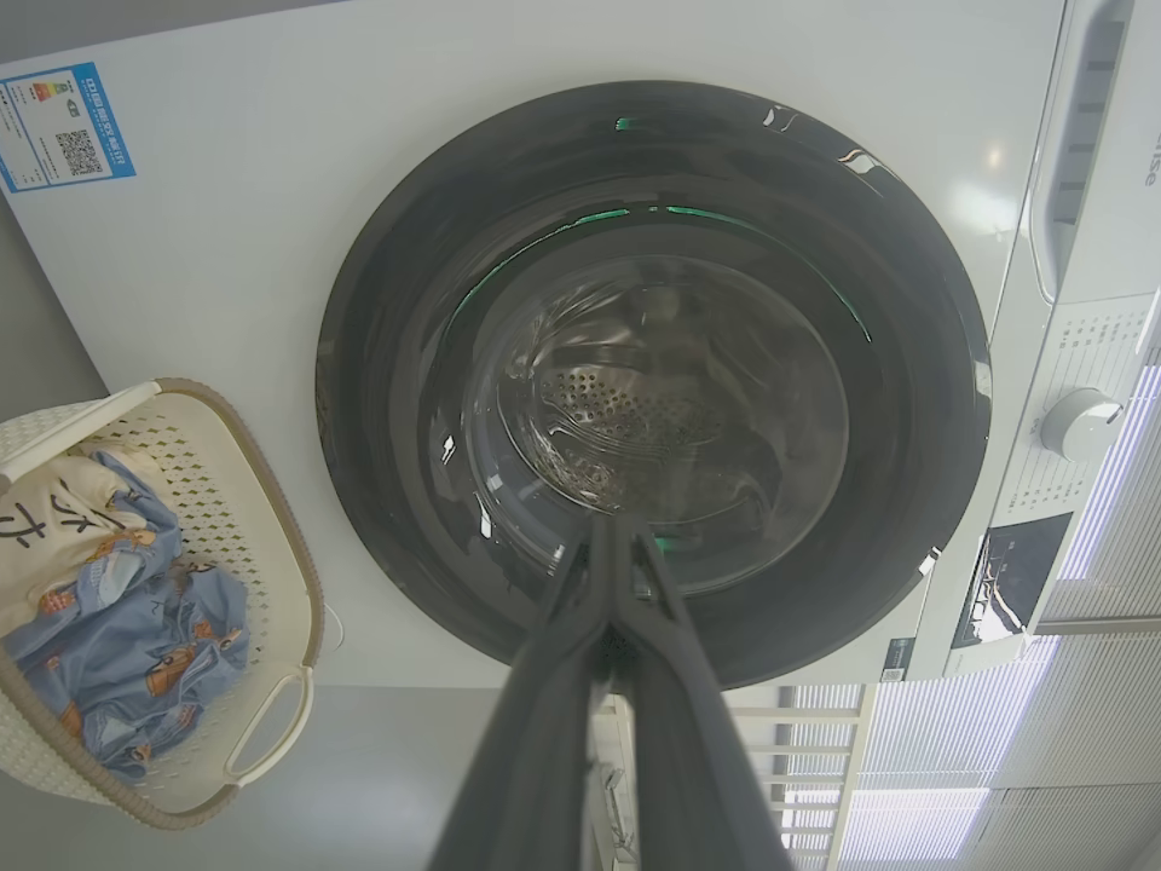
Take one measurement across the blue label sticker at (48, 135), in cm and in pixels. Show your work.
True size: about 6.9 cm
Endpoints: (36, 72), (59, 185)
Size in pixels = sqrt((59 - 36)^2 + (185 - 72)^2) = 115 px
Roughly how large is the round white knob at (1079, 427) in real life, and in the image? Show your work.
True size: about 5.3 cm
Endpoints: (1061, 455), (1103, 393)
Size in pixels = sqrt((1103 - 1061)^2 + (455 - 393)^2) = 75 px
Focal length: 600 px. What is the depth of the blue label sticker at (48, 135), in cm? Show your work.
Distance from the camera = focal length * true size / size in pixels = 600 * 6.9 / 115 = 36.0 cm
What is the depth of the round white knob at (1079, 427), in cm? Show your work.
Distance from the camera = focal length * true size / size in pixels = 600 * 5.3 / 75 = 42.4 cm
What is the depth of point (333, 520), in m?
0.527
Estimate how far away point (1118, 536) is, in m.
1.733
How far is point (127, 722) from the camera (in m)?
0.417
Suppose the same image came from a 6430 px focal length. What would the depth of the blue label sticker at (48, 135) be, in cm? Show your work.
Distance from the camera = focal length * true size / size in pixels = 6430 * 6.9 / 115 = 385.8 cm
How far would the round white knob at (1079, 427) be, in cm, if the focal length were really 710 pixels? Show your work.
Distance from the camera = focal length * true size / size in pixels = 710 * 5.3 / 75 = 50.2 cm
